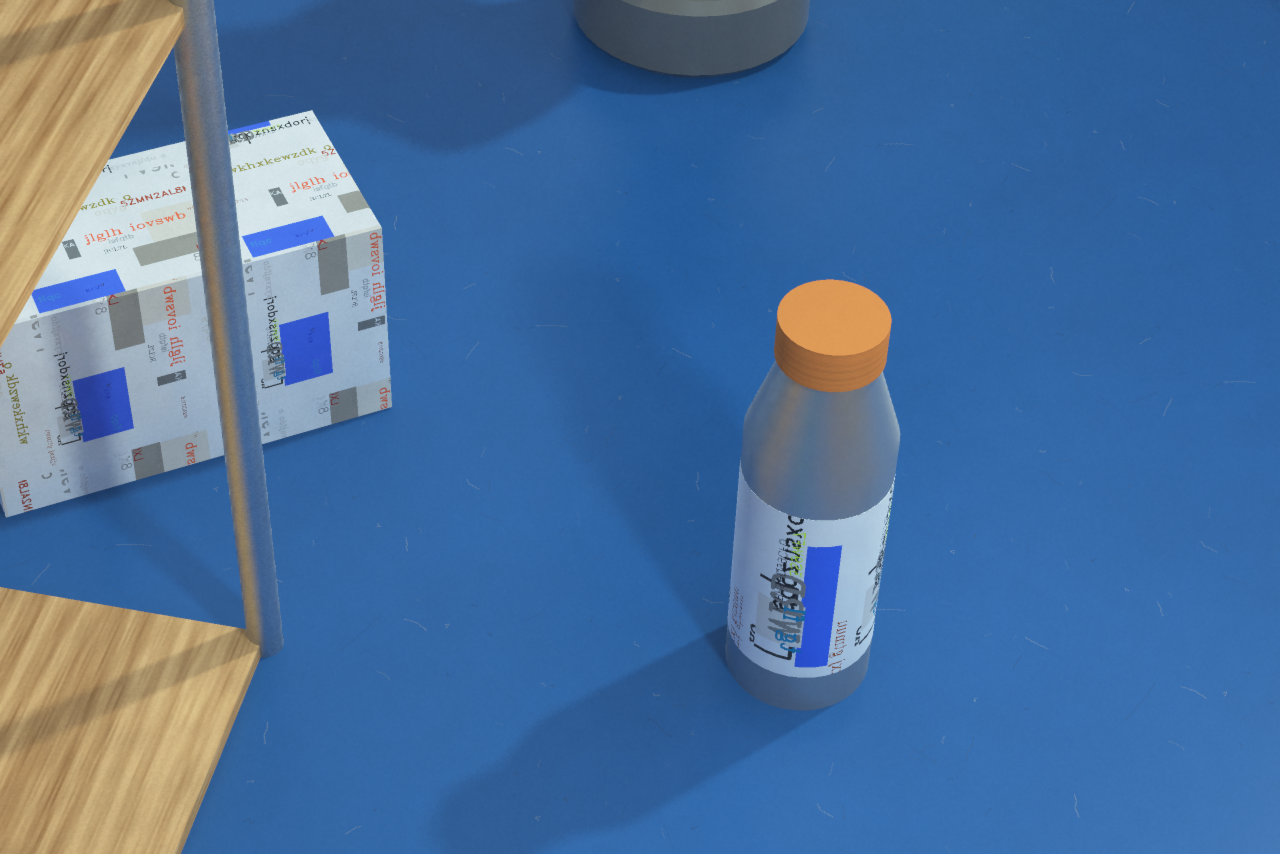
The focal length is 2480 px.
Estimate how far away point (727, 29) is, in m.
0.933
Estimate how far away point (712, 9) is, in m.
0.927
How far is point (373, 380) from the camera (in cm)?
80.3
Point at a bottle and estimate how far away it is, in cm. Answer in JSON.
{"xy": [814, 501], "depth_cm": 66.7}
